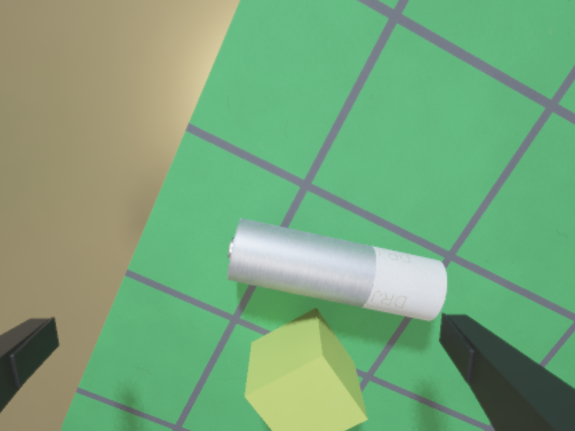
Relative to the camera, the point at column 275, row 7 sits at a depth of 0.128 m.
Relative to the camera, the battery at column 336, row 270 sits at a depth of 0.132 m.
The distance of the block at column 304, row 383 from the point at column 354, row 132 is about 0.083 m.
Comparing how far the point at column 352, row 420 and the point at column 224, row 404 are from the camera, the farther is the point at column 224, row 404.
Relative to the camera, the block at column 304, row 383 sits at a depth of 0.134 m.
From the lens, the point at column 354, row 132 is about 0.139 m away.
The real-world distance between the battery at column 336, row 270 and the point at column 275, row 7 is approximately 0.083 m.
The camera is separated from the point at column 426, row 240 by 0.151 m.
